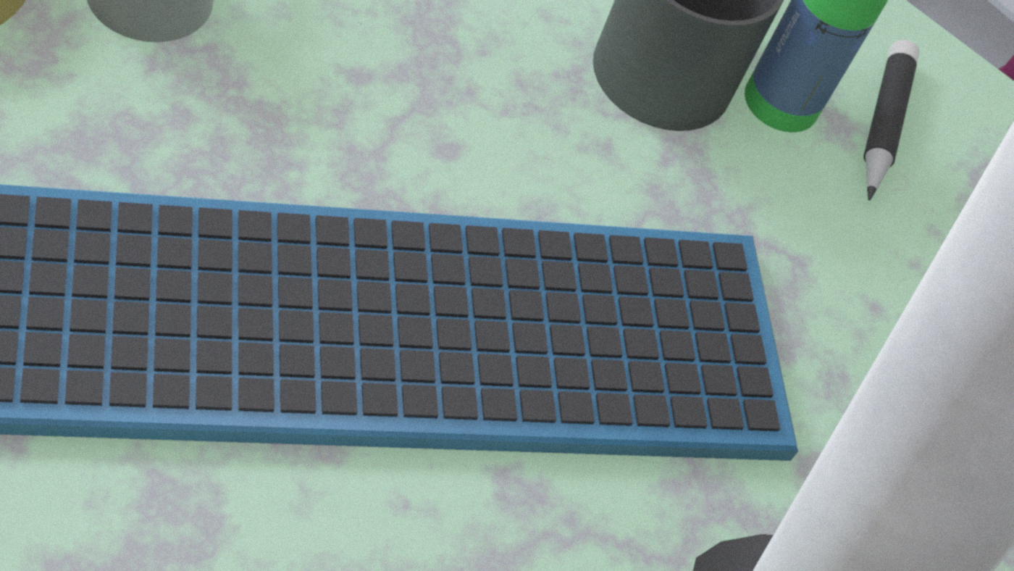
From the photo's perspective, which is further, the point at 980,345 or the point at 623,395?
the point at 623,395

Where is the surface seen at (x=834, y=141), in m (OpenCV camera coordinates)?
(0.188, -0.083, 0.961)

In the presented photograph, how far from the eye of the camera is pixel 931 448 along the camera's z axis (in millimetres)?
455

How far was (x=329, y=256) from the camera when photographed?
812mm

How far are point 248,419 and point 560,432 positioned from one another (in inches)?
5.79

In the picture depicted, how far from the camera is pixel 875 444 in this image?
1.566 feet

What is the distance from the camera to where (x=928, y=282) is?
1.461ft

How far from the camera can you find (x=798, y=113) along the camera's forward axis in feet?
3.094

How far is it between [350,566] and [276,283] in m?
0.144

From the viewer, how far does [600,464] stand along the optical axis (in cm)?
80.2

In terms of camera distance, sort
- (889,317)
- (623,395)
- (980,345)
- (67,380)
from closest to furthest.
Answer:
1. (980,345)
2. (67,380)
3. (623,395)
4. (889,317)

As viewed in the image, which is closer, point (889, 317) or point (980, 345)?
point (980, 345)

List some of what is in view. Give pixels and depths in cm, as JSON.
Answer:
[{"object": "keyboard", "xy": [381, 330], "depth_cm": 79.5}]

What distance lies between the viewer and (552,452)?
31.36 inches

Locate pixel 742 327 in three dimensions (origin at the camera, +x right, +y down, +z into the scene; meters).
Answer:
(0.120, 0.021, 0.848)

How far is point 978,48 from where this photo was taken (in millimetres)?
2403

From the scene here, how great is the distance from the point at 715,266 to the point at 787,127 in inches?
4.99

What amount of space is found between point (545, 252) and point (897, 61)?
0.916ft
